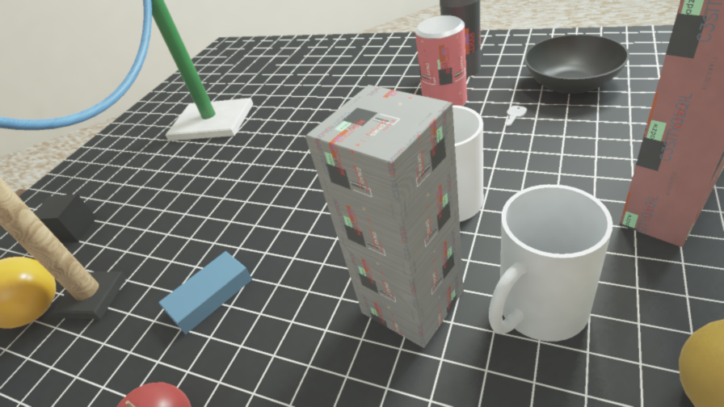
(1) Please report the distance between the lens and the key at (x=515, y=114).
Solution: 64.0 centimetres.
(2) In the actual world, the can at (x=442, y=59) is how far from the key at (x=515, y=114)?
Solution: Roughly 12.8 centimetres.
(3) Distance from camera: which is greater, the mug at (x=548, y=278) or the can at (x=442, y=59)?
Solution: The can is the farther one.
